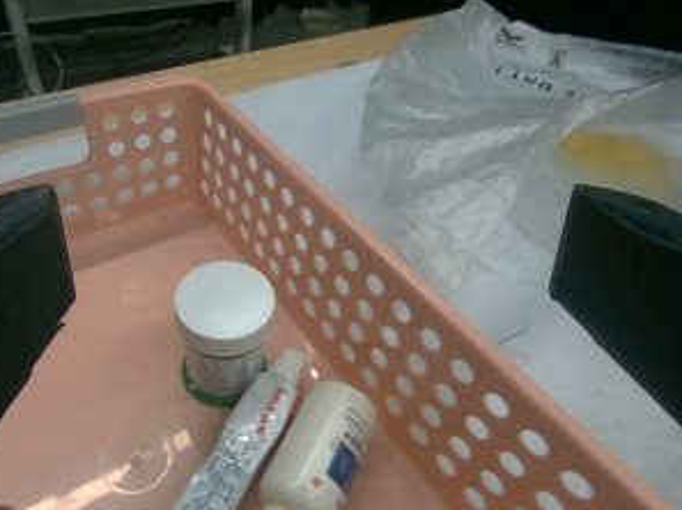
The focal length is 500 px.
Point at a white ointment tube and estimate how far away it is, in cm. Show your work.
Pixel: (256, 426)
Edges: (226, 424), (272, 451)
Size in pixels = sqrt((272 - 226)^2 + (451 - 424)^2) = 53 px
Physical size: about 2.1 cm
Distance from the camera = focal length * physical size / size in pixels = 500 * 2.1 / 53 = 19.8 cm
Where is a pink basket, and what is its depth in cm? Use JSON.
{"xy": [184, 194], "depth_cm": 30.6}
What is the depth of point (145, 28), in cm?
172.9
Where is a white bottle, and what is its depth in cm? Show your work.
Pixel: (306, 483)
Edges: (285, 438), (357, 468)
Size in pixels = sqrt((357 - 285)^2 + (468 - 438)^2) = 78 px
Physical size: about 2.9 cm
Distance from the camera = focal length * physical size / size in pixels = 500 * 2.9 / 78 = 18.6 cm
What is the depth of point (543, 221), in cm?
33.7
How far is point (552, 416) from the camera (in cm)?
14.8
